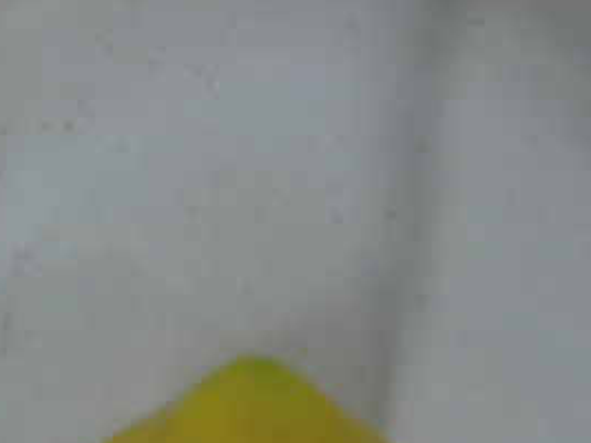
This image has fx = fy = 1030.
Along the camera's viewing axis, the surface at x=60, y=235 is 14.7 cm out.
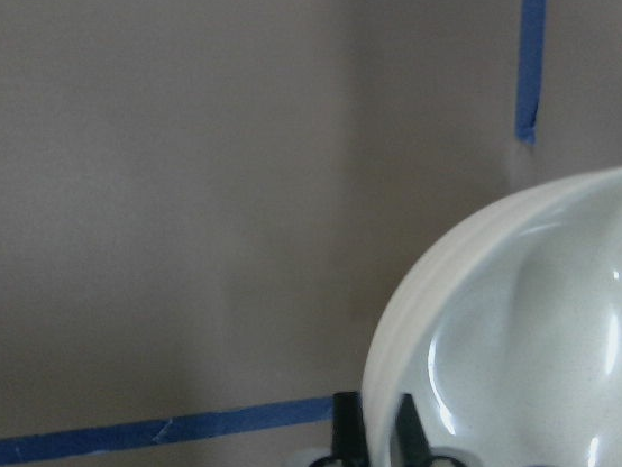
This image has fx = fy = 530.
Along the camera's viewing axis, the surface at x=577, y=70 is 20.0 cm out.
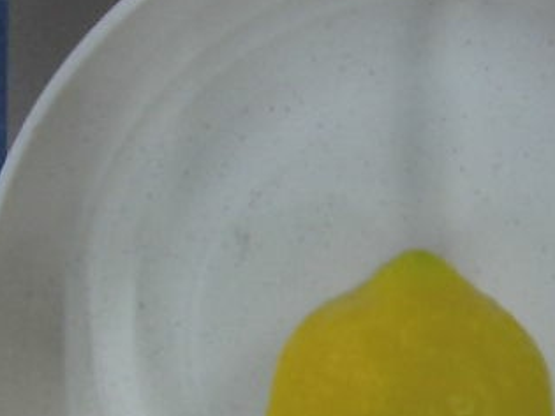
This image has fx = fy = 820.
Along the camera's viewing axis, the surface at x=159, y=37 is 16.8 cm out.
